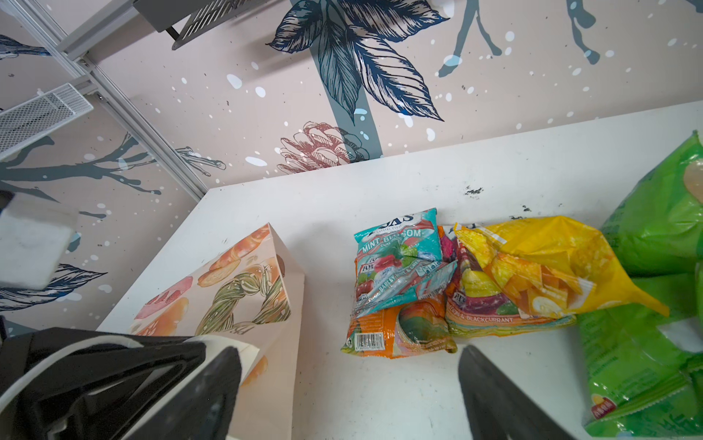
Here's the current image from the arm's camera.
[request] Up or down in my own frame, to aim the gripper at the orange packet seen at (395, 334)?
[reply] down
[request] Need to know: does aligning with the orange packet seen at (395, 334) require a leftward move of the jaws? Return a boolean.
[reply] false
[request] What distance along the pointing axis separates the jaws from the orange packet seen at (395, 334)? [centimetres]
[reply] around 13 cm
